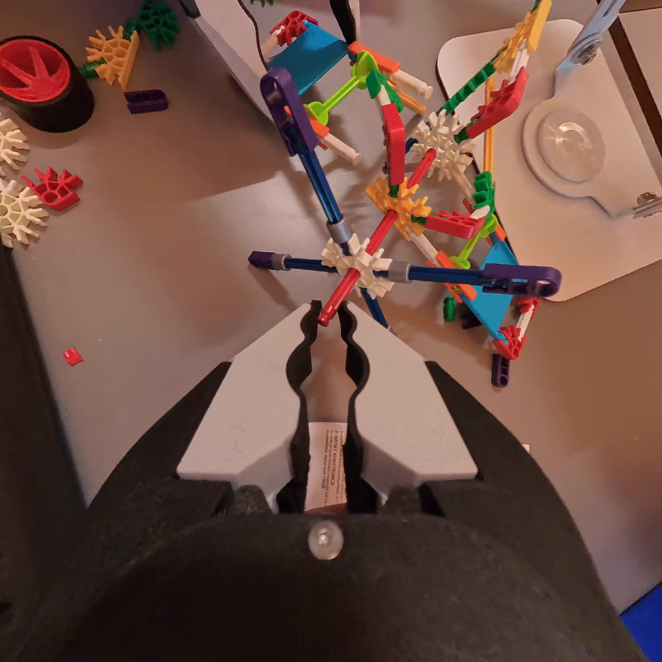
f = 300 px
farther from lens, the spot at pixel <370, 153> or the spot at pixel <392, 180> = the spot at pixel <370, 153>
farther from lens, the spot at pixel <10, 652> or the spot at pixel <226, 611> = the spot at pixel <10, 652>
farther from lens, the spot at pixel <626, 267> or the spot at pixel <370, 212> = the spot at pixel <626, 267>
